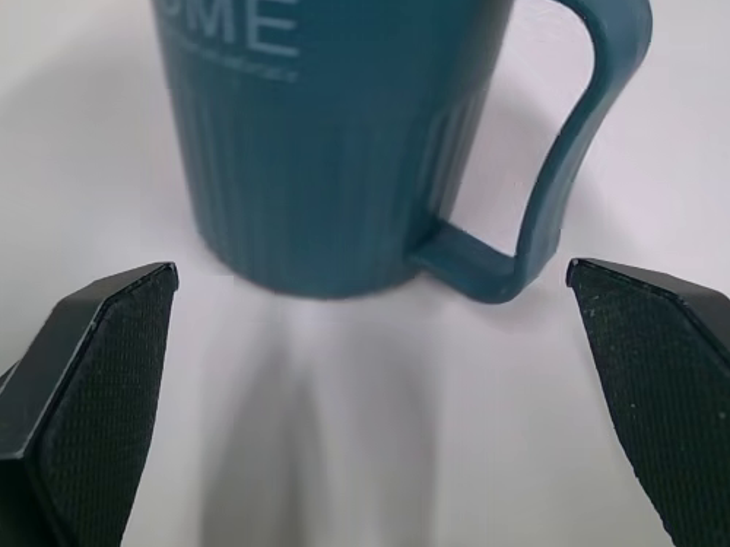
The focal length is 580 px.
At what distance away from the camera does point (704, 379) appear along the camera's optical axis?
0.07 m

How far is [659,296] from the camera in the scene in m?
0.08

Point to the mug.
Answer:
[342,92]

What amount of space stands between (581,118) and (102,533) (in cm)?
9.8

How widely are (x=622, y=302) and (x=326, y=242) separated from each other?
0.07 meters

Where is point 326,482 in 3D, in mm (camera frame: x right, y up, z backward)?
(-8, -42, -118)

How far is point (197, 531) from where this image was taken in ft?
0.36

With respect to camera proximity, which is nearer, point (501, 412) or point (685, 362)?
point (685, 362)

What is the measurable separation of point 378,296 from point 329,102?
2.43 inches

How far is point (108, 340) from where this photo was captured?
0.07 metres

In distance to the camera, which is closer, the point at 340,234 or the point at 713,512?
the point at 713,512

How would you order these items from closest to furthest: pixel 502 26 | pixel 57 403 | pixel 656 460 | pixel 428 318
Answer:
pixel 57 403
pixel 656 460
pixel 502 26
pixel 428 318

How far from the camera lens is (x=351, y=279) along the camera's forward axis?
0.14 meters

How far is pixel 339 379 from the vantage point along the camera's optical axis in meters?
0.13

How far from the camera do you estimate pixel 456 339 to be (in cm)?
14.4

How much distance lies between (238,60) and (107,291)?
1.89 inches

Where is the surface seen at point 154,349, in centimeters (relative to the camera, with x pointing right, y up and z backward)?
(-3.3, -1.2, -8.7)

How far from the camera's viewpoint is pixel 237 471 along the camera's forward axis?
0.12 meters
